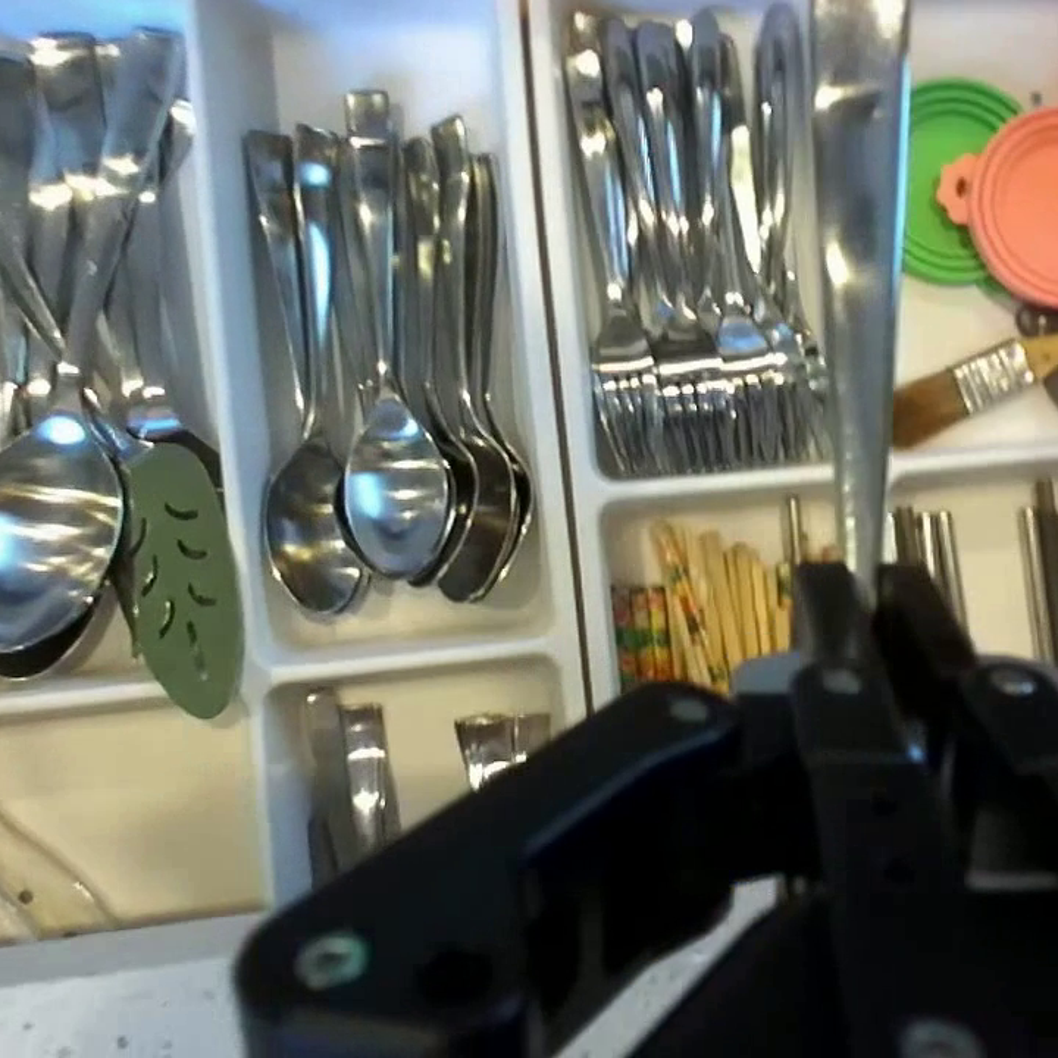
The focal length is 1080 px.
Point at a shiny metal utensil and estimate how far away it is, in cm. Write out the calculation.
Location: (322, 575)
Edge pixels: (282, 136), (321, 614)
Size in pixels = √((321 - 282)² + (614 - 136)²) = 480 px
True size ≈ 19.8 cm
Distance from the camera = focal length × true size / size in pixels = 1080 × 19.8 / 480 = 44.5 cm
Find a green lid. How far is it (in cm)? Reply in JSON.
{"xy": [961, 108], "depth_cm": 47.9}
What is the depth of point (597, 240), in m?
0.447
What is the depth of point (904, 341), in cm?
47.5
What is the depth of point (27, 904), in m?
0.410
